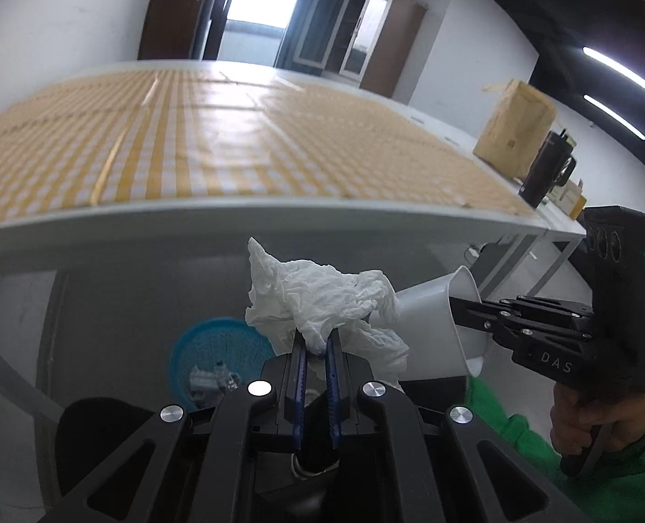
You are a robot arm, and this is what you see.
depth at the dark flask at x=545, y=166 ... 0.520m
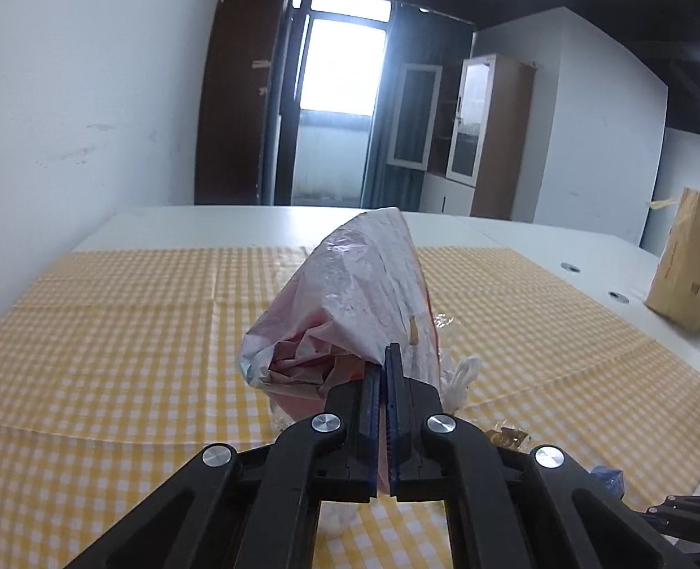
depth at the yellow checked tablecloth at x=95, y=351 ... 0.348m
